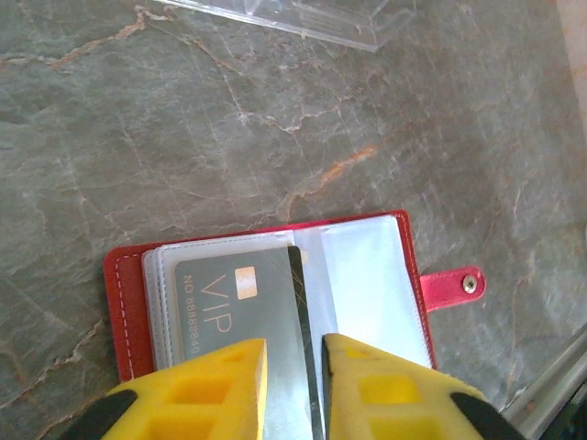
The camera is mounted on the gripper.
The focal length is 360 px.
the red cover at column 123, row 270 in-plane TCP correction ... left 2.1in, up 0.3in
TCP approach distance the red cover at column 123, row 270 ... 1.0in
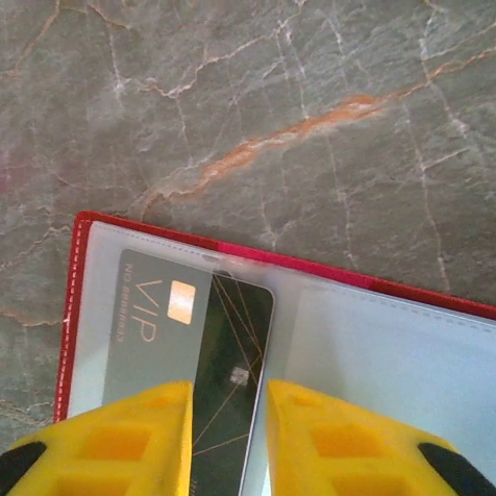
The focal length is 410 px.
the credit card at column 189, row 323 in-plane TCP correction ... left 0.5in, up 0.1in
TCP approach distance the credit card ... 1.0in
